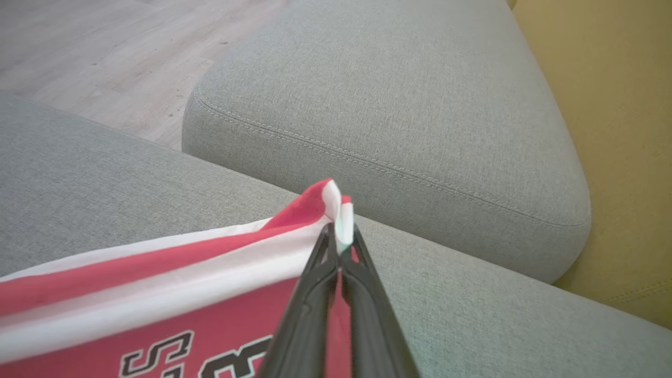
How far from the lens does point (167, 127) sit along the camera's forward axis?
76.1 centimetres

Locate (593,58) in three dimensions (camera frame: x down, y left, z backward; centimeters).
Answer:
(-28.5, -48.0, -45.8)

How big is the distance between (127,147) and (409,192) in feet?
0.934

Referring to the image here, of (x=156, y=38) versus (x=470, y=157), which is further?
(x=156, y=38)

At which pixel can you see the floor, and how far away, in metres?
(104, 53), 0.938 metres

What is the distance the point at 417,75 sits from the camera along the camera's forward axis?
367 millimetres

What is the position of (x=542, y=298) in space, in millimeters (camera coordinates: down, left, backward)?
(70, -164, -203)

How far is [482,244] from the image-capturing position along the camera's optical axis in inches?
12.22

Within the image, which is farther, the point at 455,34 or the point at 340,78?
the point at 455,34

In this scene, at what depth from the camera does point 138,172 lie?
21.2cm

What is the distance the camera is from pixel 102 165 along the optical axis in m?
0.208

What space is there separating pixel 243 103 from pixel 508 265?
38.0 centimetres

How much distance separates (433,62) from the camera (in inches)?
15.74

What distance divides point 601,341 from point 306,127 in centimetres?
32.8

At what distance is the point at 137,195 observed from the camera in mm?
194

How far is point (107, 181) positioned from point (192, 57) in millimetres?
1053

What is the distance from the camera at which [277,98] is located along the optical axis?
0.315m

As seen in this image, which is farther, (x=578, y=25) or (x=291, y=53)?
(x=578, y=25)
